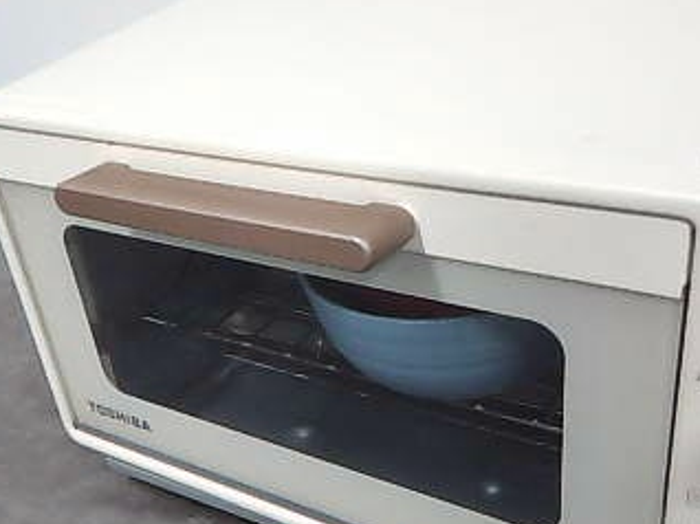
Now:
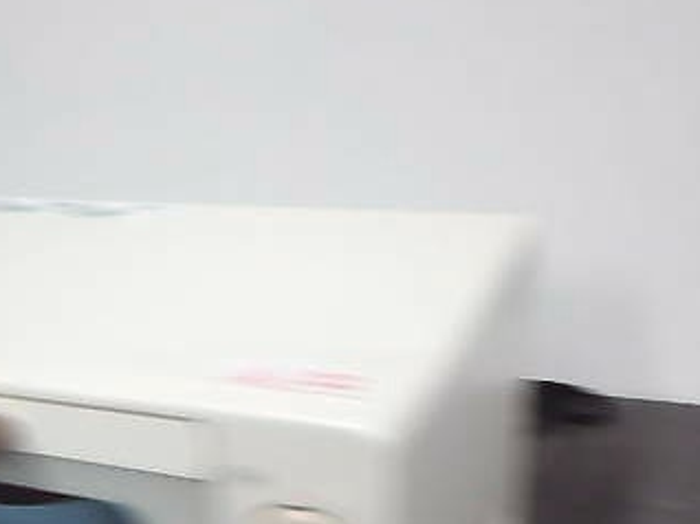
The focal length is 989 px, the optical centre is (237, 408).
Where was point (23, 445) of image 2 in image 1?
[428, 246]
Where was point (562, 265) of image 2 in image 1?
out of view
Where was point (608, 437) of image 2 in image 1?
out of view
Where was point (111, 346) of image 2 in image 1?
[541, 121]
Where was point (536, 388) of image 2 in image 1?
out of view
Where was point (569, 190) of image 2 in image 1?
out of view
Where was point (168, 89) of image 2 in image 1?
out of view
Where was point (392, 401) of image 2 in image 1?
out of view
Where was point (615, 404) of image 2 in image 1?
out of view
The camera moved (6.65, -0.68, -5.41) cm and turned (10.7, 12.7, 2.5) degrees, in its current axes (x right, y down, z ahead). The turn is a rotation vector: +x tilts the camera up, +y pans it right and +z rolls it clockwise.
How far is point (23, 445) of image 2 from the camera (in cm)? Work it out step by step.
Same point in image 1: (428, 246)
Lens distortion: small
With the camera's turn undone = (428, 246) rotated by (-10.7, -12.7, -2.5) degrees = (202, 431)
Shift in x = 202 - 23 = 179 px
Pixels from centre = 202 - 237 = -35 px
Depth = (focal length · move right - pixels from centre · move ahead) / shift = (989 · 6.65 - (-35) · (-5.41)) / 179 = (6576.85 - 189.35) / 179 = 6387.5 / 179 = 35.7 cm
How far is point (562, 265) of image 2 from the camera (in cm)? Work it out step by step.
Same point in image 1: out of view, so can't triangulate
Depth ≈ 67.8 cm
